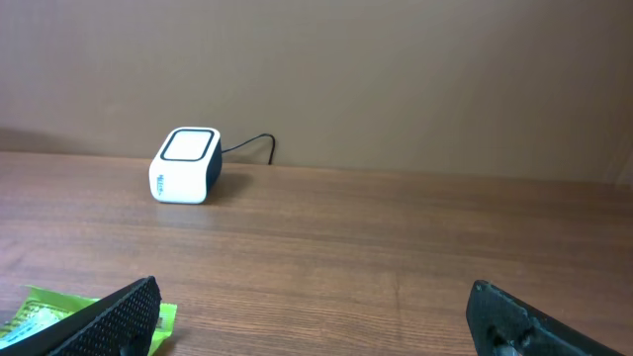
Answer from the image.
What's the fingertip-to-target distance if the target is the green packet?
12.2 inches.
